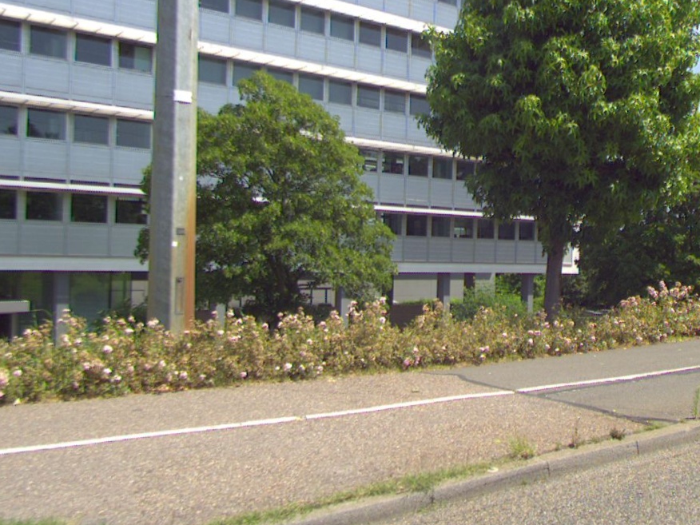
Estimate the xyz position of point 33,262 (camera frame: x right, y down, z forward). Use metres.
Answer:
(-13.24, -0.01, 36.02)

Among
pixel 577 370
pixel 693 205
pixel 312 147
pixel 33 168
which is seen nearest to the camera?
pixel 577 370

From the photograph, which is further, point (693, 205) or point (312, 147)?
point (693, 205)

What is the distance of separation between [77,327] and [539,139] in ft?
21.5

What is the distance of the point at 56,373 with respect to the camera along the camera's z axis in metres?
7.85

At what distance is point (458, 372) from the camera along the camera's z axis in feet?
28.5

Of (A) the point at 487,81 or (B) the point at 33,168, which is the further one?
(B) the point at 33,168

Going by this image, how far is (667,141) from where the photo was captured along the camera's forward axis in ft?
35.2

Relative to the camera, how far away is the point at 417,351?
9219 mm

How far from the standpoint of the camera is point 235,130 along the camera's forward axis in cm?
2434

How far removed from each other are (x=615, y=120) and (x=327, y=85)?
109 feet

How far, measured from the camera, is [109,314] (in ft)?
27.4

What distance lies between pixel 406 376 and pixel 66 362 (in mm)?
3292

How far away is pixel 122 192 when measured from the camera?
37.5m

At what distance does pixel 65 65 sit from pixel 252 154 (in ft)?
54.7

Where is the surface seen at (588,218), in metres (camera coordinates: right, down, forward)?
(4.31, -0.77, 13.84)

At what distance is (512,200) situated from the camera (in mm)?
12084

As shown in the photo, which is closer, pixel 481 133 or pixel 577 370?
pixel 577 370

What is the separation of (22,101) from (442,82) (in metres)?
28.0

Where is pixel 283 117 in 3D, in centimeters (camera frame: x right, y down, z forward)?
(-191, -415, 2409)

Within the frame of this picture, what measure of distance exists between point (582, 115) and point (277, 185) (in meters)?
13.6

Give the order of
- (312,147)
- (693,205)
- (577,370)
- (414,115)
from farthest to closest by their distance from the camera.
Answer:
(693,205), (312,147), (414,115), (577,370)

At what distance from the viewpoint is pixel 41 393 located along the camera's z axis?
758 cm
